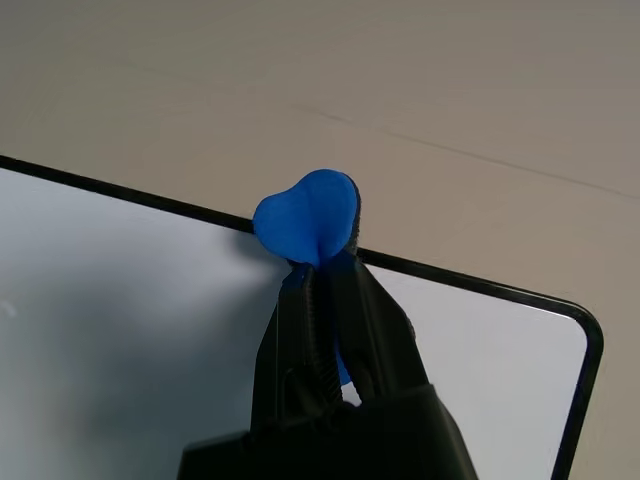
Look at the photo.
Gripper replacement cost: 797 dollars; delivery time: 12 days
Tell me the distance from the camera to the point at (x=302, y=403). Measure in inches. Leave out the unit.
3.1

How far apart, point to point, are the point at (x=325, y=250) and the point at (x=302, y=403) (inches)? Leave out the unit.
2.0

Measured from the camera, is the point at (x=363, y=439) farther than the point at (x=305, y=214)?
no

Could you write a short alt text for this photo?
A black gripper pinches a soft-looking blue object over the edge of a white, black-rimmed surface.

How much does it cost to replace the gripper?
Replacing the gripper costs 797 dollars.

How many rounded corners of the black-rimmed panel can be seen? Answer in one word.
One

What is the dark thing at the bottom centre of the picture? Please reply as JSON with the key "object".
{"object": "robotic gripper"}

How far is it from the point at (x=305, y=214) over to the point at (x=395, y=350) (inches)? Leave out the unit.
2.3

